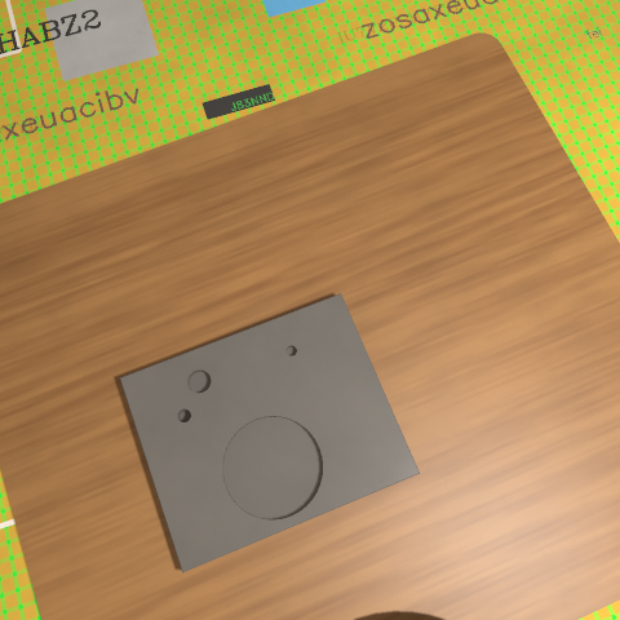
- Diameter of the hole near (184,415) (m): 0.007 m
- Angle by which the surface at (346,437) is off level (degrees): 0 deg
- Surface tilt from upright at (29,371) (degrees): 90 deg
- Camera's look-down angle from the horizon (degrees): 74 deg
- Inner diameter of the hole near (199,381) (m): 0.013 m
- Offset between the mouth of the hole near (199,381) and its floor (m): 0.006 m
